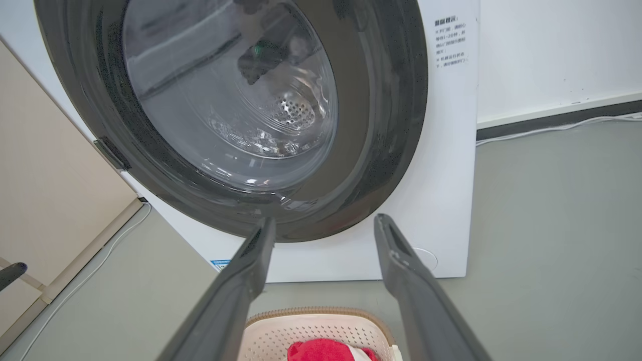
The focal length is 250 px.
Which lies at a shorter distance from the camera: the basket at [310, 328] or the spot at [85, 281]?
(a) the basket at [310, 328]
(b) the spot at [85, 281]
a
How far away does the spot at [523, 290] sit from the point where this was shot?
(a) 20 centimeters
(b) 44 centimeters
b
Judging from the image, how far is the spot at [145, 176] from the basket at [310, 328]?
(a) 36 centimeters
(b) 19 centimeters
a
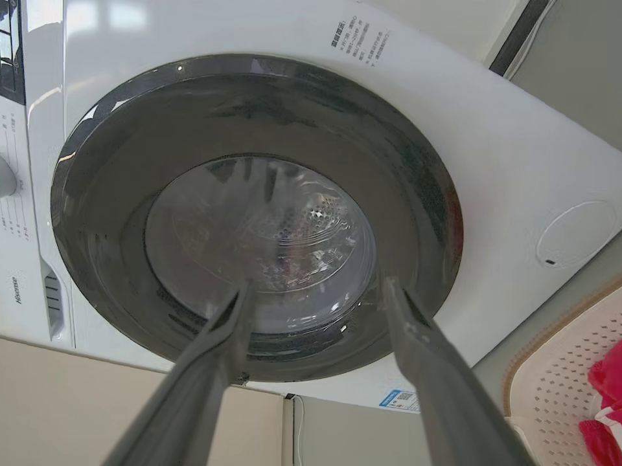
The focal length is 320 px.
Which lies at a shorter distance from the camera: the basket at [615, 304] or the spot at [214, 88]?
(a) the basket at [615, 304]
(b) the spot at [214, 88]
b
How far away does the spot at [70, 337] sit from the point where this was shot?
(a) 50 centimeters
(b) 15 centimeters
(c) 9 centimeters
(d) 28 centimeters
a
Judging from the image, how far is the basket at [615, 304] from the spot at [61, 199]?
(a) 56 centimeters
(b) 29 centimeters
a
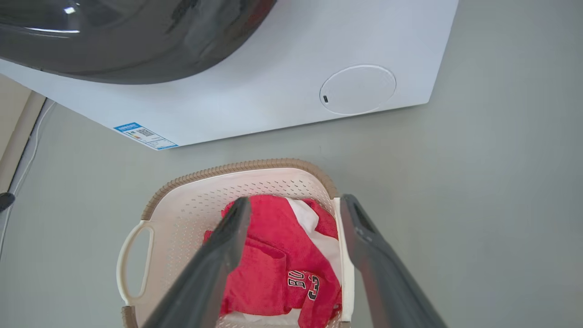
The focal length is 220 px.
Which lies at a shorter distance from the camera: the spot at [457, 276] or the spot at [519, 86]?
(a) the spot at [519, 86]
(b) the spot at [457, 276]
b
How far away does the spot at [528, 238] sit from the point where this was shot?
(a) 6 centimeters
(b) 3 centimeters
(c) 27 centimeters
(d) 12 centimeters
c
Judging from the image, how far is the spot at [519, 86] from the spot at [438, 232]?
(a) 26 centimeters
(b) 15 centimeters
a
